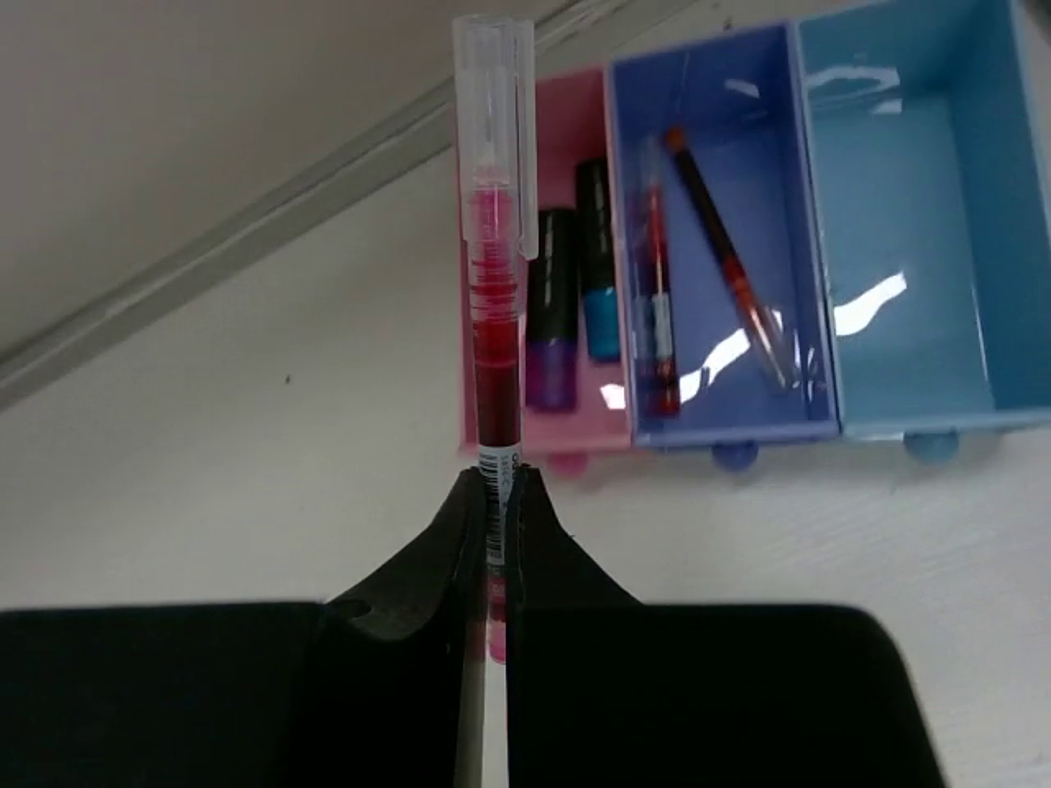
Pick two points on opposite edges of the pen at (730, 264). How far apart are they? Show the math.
Real size ≈ 13.9 cm
Opposite edges: (666, 134), (791, 387)
Apparent size = √((791 − 666)² + (387 − 134)²) = 282 px
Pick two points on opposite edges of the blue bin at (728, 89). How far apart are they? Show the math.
Real size ≈ 17.7 cm
Opposite edges: (693, 43), (740, 468)
Apparent size = √((740 − 693)² + (468 − 43)²) = 428 px
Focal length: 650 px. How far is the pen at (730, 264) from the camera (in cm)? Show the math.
Depth = focal length × real size / apparent size = 650 × 13.9 / 282 = 32.0 cm
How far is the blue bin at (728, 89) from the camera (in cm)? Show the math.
Depth = focal length × real size / apparent size = 650 × 17.7 / 428 = 26.9 cm
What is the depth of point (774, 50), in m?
0.26
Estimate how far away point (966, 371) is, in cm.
27.6
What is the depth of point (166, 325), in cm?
43.4
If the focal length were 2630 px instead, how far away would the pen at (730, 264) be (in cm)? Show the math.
Depth = focal length × real size / apparent size = 2630 × 13.9 / 282 = 129.6 cm
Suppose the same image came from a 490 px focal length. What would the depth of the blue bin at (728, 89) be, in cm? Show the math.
Depth = focal length × real size / apparent size = 490 × 17.7 / 428 = 20.3 cm
